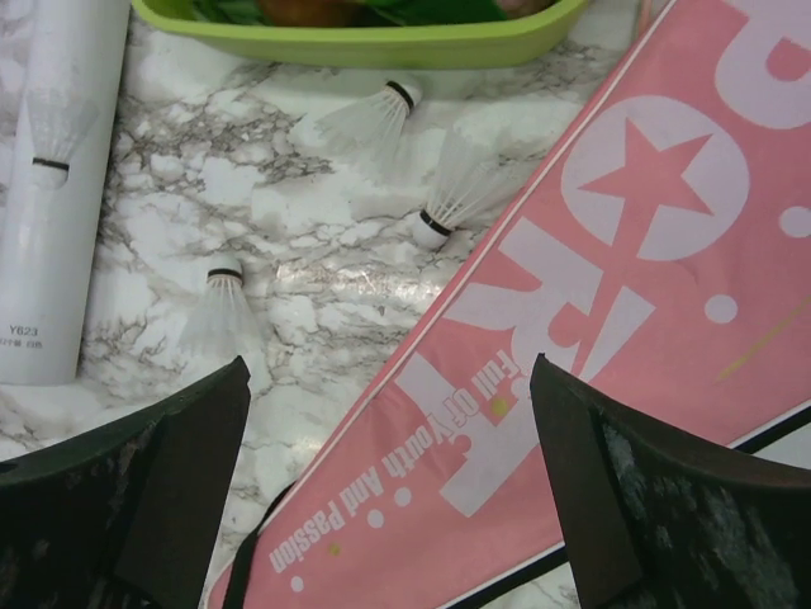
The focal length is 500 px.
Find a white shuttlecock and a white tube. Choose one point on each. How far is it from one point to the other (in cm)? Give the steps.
White shuttlecock: at (60, 117), depth ~ 40.8 cm
White tube: at (80, 34), depth ~ 41.3 cm
Gap in the image plane ~ 7.2 cm
Depth gap = 41.3 - 40.8 = 0.5 cm
Straight-line distance = sqrt(gap in the image plane**2 + depth gap**2) = sqrt(7.2**2 + 0.5**2) = 7.2 cm
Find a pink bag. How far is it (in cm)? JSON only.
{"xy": [649, 260], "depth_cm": 29.1}
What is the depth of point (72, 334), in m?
0.433
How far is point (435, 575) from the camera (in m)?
0.313
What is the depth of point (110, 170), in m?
0.462
